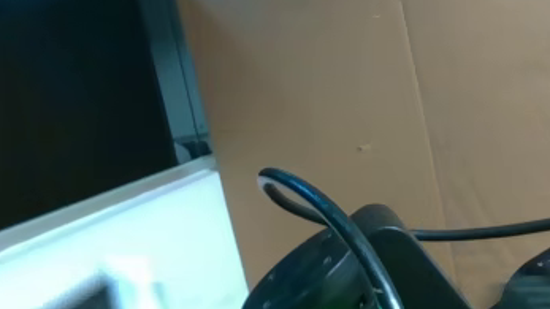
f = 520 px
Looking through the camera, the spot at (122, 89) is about 1003 mm away.
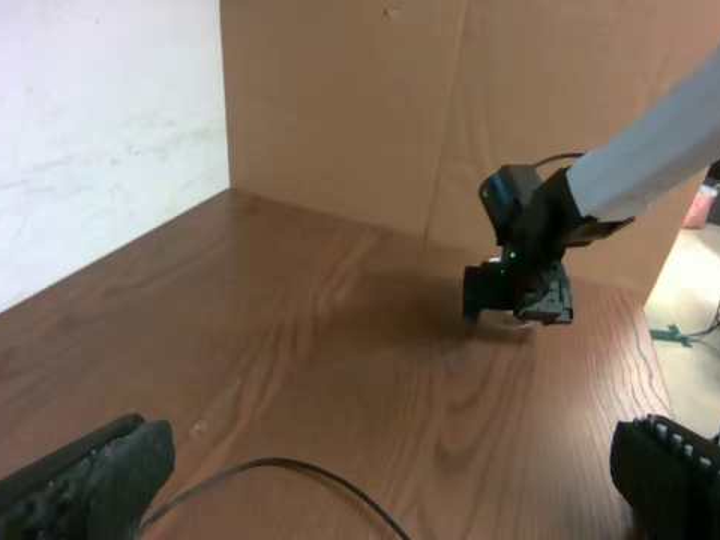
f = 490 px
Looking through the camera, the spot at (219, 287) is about 705 mm away.
